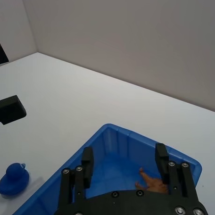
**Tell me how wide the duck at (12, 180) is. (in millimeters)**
Around 43 millimeters, I'd say.

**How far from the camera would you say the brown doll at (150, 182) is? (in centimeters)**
It's roughly 29.3 centimeters from the lens.

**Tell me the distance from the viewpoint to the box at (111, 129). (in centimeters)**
Somewhere near 34.1 centimeters.

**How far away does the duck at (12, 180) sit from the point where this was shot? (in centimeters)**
The depth is 31.3 centimeters.

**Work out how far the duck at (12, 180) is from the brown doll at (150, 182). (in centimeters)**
Around 23.2 centimeters.

